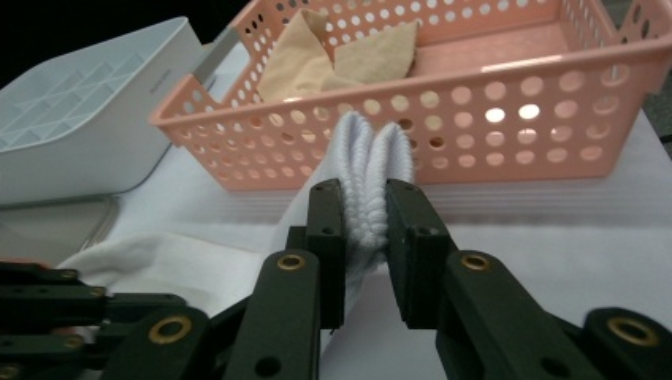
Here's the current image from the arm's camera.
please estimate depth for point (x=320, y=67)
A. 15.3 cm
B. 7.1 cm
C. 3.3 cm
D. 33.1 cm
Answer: D
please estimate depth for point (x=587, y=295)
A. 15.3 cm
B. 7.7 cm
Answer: A
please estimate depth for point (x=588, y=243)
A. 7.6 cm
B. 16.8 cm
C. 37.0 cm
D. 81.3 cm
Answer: B
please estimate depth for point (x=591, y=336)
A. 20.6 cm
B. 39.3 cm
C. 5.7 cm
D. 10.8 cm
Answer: C
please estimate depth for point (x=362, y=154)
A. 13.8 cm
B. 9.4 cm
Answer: A
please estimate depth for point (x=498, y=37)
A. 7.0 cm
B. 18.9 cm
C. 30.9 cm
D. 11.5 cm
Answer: C
